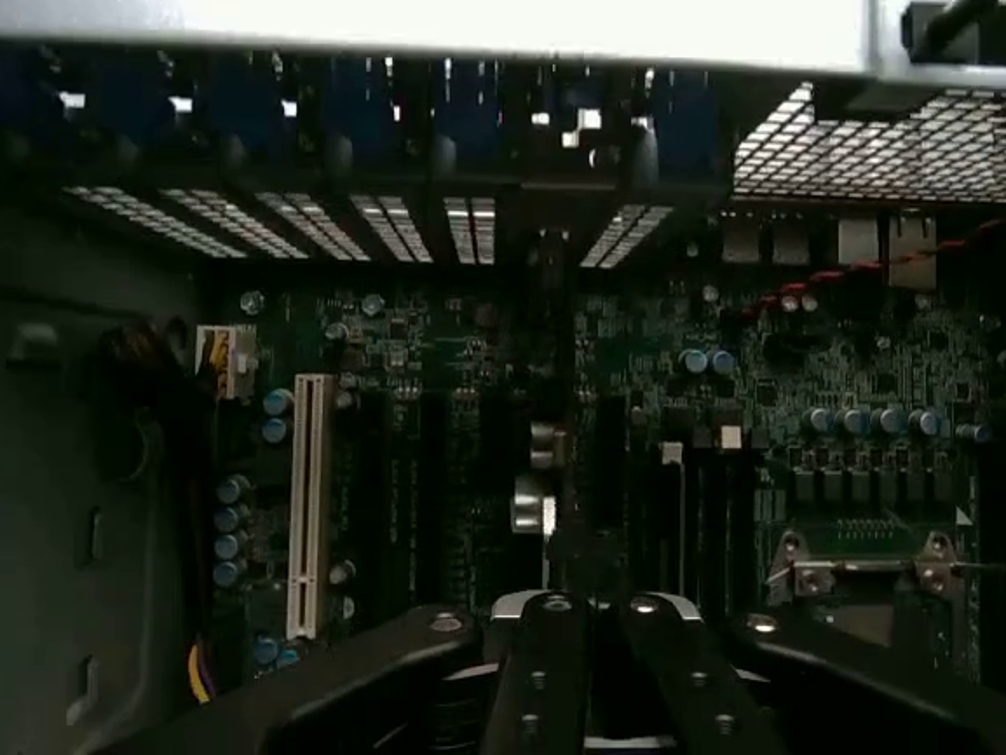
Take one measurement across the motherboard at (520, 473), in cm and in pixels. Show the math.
True span ≈ 27.0 cm
Endpoints: (224, 476), (974, 470)
Span in pixels = sqrt((974 - 224)^2 + (476 - 470)^2) = 750 px
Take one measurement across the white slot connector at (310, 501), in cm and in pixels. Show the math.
True span ≈ 8.5 cm
Endpoints: (306, 637), (314, 376)
Span in pixels = sqrt((314 - 306)^2 + (637 - 376)^2) = 261 px
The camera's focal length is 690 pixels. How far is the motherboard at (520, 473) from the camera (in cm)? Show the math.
Distance = focal length * true span / span in pixels = 690 * 27.0 / 750 = 24.8 cm
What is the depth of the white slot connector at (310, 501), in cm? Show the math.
Distance = focal length * true span / span in pixels = 690 * 8.5 / 261 = 22.5 cm
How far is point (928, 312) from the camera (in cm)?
25.5
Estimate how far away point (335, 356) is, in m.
0.24
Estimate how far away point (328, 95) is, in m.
0.12
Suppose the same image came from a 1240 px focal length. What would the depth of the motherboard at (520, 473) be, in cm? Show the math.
Distance = focal length * true span / span in pixels = 1240 * 27.0 / 750 = 44.6 cm
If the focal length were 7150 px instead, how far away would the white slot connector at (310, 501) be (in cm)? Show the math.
Distance = focal length * true span / span in pixels = 7150 * 8.5 / 261 = 232.9 cm
